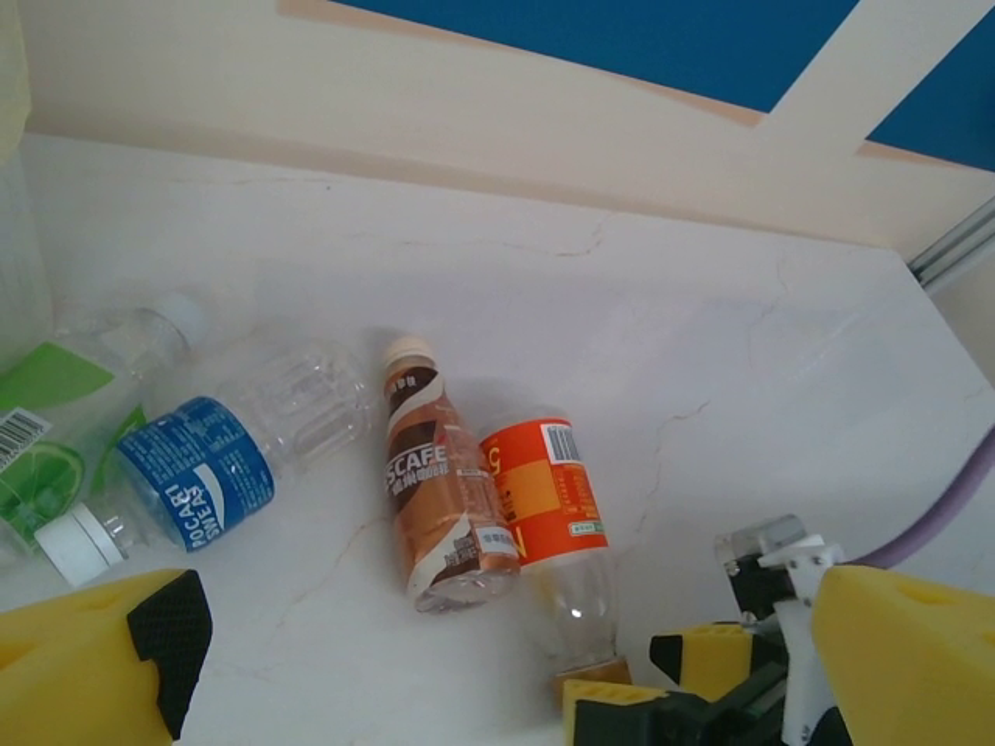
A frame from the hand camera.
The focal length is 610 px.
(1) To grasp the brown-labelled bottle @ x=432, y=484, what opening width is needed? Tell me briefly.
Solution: Looks like 5 centimeters.
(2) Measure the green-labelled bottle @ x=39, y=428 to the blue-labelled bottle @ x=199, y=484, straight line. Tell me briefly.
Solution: Roughly 7 centimeters.
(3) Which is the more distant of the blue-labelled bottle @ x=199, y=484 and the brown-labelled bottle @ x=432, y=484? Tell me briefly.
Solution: The brown-labelled bottle is deeper.
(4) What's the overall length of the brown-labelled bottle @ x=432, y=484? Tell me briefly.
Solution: It's about 17 centimeters long.
